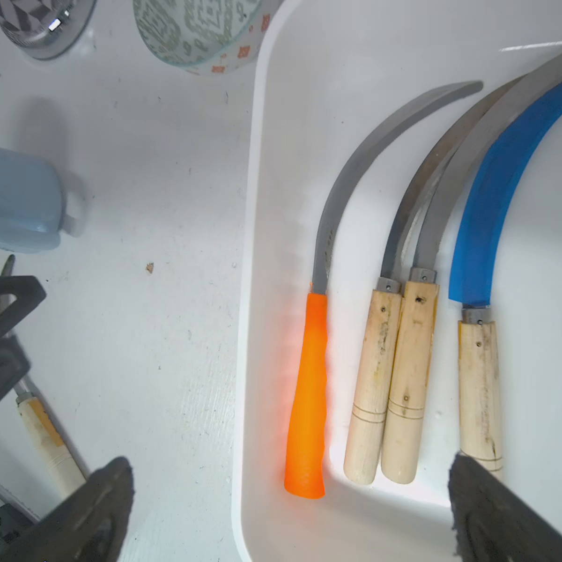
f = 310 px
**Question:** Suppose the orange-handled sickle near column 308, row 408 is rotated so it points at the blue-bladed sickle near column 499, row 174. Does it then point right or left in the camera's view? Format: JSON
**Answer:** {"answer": "right"}

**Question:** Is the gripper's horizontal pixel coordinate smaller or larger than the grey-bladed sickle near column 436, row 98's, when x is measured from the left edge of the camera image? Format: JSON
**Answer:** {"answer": "smaller"}

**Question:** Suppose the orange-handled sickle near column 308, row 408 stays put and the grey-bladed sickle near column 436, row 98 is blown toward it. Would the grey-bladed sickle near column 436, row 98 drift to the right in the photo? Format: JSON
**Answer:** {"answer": "no"}

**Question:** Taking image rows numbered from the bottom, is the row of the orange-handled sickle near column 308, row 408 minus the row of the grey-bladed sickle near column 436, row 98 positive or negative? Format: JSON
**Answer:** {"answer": "negative"}

